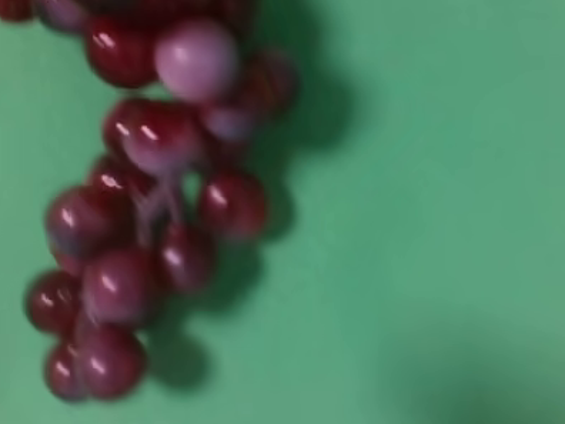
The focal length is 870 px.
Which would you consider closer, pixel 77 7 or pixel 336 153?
pixel 77 7

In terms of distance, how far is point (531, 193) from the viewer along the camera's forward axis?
24.3cm

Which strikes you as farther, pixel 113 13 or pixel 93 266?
pixel 93 266

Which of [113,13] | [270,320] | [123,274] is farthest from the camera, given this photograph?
[270,320]

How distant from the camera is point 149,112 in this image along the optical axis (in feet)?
0.691

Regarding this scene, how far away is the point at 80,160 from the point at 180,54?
7.7 cm

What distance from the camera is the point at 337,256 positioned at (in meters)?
0.251

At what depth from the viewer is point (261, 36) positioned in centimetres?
24.5

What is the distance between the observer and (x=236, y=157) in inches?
9.14

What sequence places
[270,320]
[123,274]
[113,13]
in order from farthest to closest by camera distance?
[270,320], [123,274], [113,13]

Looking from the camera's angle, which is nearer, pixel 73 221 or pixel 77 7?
pixel 77 7

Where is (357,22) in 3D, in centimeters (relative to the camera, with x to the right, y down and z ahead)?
(2.1, -5.4, 24.5)

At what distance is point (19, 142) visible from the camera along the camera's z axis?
0.259 m

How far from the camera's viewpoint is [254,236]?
238 mm

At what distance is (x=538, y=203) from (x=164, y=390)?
12.1cm

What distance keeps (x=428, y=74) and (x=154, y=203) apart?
8.4cm

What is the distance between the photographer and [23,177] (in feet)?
0.854

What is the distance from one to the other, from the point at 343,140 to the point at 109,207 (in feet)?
0.227

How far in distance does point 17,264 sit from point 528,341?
15.1 centimetres

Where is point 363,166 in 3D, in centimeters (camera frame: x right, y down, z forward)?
(2.3, -1.3, 24.8)

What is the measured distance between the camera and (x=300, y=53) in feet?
0.808

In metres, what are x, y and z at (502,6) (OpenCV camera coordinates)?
(0.060, -0.056, 0.239)

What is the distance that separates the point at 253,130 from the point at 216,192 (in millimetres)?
22
